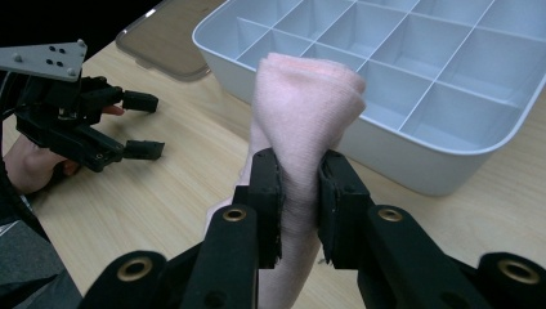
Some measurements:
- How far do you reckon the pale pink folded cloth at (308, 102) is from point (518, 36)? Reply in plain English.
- The Euclidean distance from the pale pink folded cloth at (308, 102) to point (518, 36) measures 26.5 cm.
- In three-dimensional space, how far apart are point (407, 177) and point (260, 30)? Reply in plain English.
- The actual distance between point (407, 177) and point (260, 30) is close to 23.6 cm.
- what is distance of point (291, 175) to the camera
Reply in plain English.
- From where the picture was taken, point (291, 175) is about 9.1 cm away.
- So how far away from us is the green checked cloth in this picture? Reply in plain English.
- I don't see the green checked cloth anywhere in the frame.
